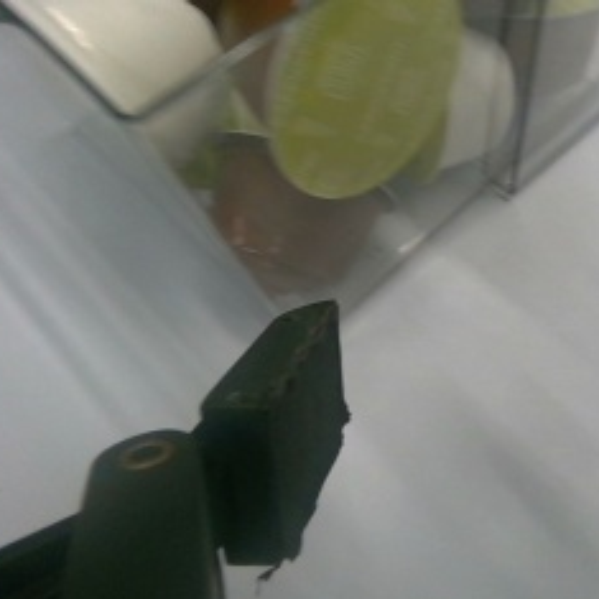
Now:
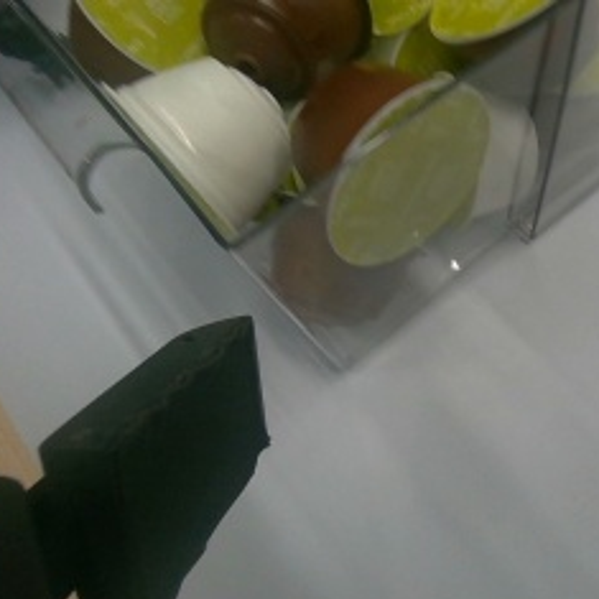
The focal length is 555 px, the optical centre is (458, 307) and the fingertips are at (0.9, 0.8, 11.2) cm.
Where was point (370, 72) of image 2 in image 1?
out of view
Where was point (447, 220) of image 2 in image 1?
[417, 152]
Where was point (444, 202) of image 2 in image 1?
[412, 123]
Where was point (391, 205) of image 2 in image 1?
[348, 109]
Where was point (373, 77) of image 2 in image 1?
out of view
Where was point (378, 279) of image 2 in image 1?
[339, 227]
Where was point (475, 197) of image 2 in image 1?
[446, 132]
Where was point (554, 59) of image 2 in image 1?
out of view
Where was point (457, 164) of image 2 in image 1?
[425, 70]
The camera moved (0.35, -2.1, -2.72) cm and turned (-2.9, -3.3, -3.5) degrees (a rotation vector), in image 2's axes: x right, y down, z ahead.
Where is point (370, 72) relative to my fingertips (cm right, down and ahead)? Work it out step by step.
In image 1: out of view, so can't triangulate
Estimated depth ≈ 13.2 cm
Right of the camera = (x - centre x) · depth / focal length = (370 - 458) · 13.2 / 555 = -2.1 cm
Down from the camera = (y - centre y) · depth / focal length = (72 - 307) · 13.2 / 555 = -5.6 cm
Offset = (right, down, depth) - fingertips = (-2.1, -5.6, 13.2) - (0.9, 0.8, 11.2) = (-3.0, -6.4, 2.0) cm
Between the fingers? no
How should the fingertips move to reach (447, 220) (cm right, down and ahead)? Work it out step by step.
In image 1: (417, 152)
Lens distortion: small
With the camera's turn undone = (417, 152) rotated by (2.9, 3.3, 3.5) degrees = (459, 120)
Parallax in y = 120 - 220 = -100 px
Pixels from centre = 120 - 307 = -187 px
Depth = (focal length · move down - pixels from centre · move ahead) / parallax = (555 · (-2.1) - (-187) · (-2.72)) / (-100) = (-1165.5 - 508.64) / (-100) = -1674.14 / (-100) = 16.7 cm
Right of the camera = (x - centre x) · depth / focal length = (447 - 458) · 16.7 / 555 = -0.3 cm
Down from the camera = (y - centre y) · depth / focal length = (220 - 307) · 16.7 / 555 = -2.6 cm
Offset = (right, down, depth) - fingertips = (-0.3, -2.6, 16.7) - (0.9, 0.8, 11.2) = (-1.2, -3.4, 5.5) cm
Between the fingers? no
